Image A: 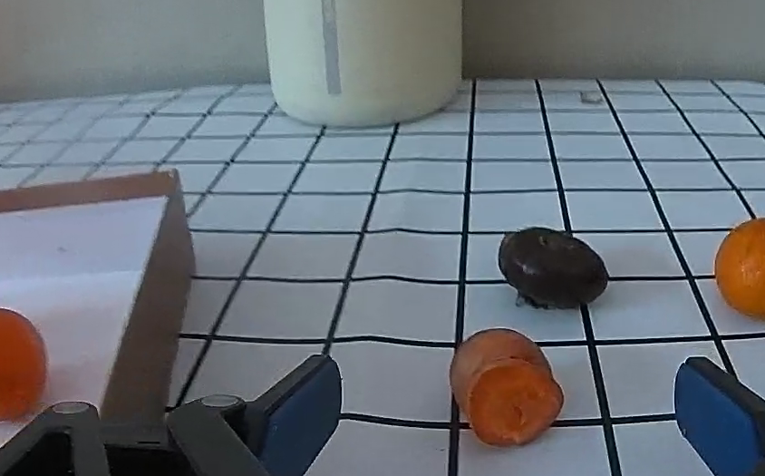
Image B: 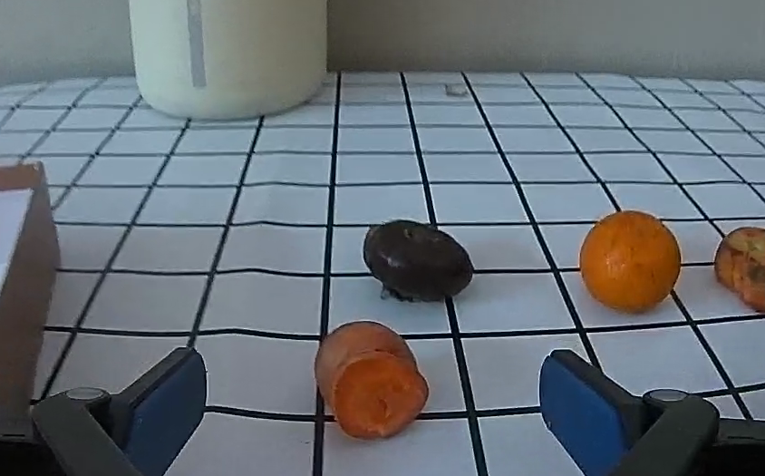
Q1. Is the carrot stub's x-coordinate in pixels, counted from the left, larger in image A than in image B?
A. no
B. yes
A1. B

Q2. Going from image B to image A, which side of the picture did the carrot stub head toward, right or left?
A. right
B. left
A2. A

